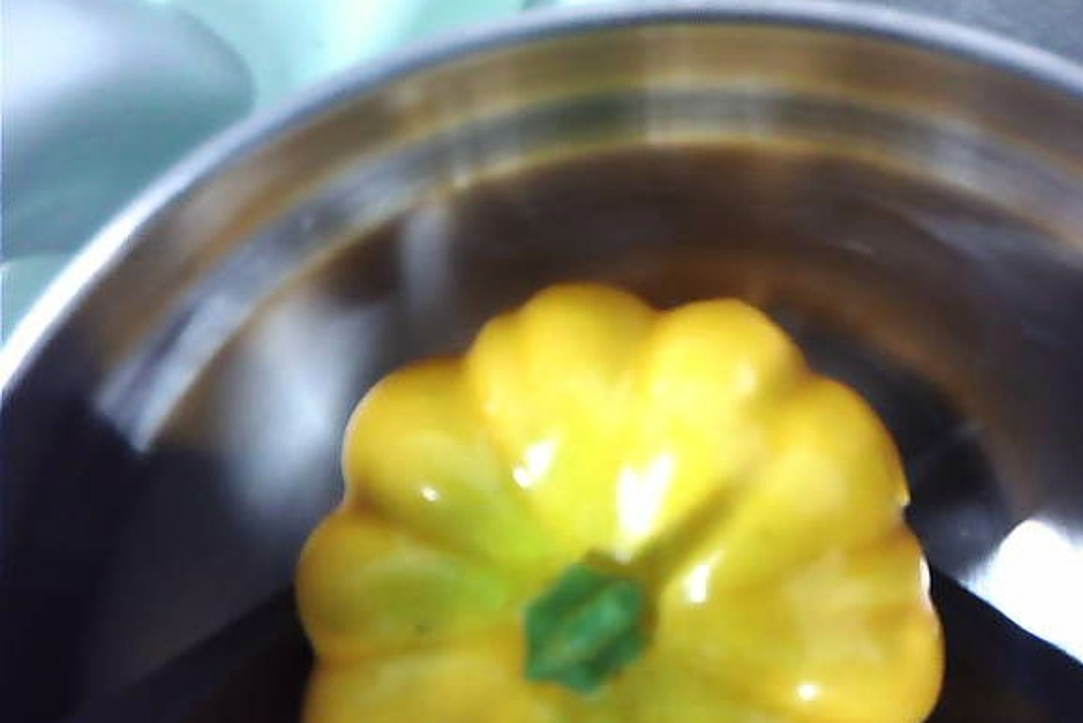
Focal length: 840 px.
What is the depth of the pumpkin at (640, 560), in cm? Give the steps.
Real size ≈ 6.6 cm
Edge pixels: (301, 560), (922, 560)
Size in the image = 922 - 301 = 621 px
Depth = focal length * real size / size in the image = 840 * 6.6 / 621 = 8.9 cm
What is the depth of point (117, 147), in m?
0.106
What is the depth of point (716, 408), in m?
0.088
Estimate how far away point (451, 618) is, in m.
0.086
